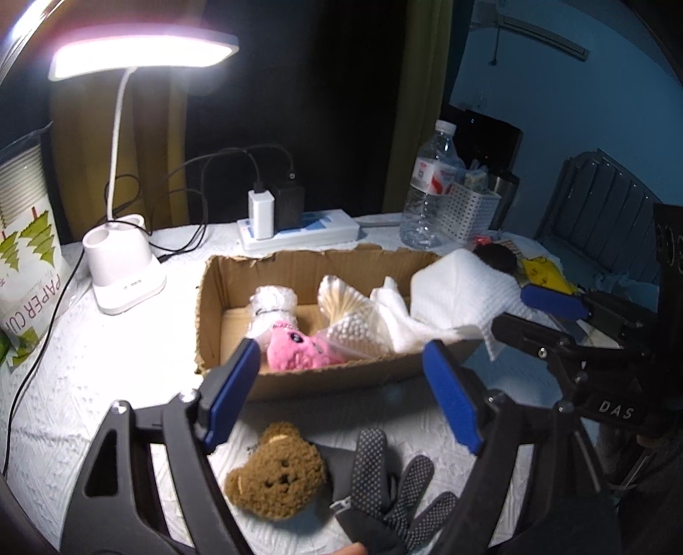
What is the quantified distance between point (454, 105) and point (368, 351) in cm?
212.9

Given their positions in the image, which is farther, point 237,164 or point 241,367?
point 237,164

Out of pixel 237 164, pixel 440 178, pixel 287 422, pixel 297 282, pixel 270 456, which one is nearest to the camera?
pixel 270 456

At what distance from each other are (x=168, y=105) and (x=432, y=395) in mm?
569

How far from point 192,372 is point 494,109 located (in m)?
2.262

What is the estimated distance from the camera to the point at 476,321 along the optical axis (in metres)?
0.163

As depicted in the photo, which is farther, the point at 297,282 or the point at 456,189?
the point at 456,189

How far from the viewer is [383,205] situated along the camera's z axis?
104.6 centimetres

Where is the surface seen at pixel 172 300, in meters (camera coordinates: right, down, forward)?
(-0.193, 0.028, 0.259)

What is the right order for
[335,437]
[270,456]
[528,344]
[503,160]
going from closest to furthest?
[528,344] < [270,456] < [335,437] < [503,160]

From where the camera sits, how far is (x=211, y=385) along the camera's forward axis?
7.7 centimetres

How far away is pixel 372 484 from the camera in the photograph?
0.430ft

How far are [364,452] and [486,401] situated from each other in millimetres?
119

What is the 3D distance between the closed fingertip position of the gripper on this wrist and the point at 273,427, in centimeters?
8.6

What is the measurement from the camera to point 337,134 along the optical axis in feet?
2.484

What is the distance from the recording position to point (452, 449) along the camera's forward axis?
6.97 inches

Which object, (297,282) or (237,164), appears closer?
(297,282)

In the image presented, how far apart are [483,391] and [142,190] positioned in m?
0.570

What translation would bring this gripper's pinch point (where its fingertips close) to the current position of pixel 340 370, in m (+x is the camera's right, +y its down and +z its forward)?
(0.001, 0.028, 0.036)

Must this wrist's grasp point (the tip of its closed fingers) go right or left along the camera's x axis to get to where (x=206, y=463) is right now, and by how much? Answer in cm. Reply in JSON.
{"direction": "left", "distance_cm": 3.5}

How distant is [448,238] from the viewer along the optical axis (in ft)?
1.642

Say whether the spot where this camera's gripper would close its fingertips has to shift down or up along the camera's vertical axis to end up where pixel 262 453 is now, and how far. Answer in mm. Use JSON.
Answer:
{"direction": "down", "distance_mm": 80}

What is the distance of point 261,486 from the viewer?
0.117 meters

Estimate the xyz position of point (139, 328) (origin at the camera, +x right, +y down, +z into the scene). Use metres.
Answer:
(-0.212, 0.056, 0.214)

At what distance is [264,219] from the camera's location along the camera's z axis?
33.2 cm

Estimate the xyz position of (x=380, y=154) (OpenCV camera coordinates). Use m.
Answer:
(0.154, -0.459, 0.907)

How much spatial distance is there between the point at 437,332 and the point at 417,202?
0.265 metres
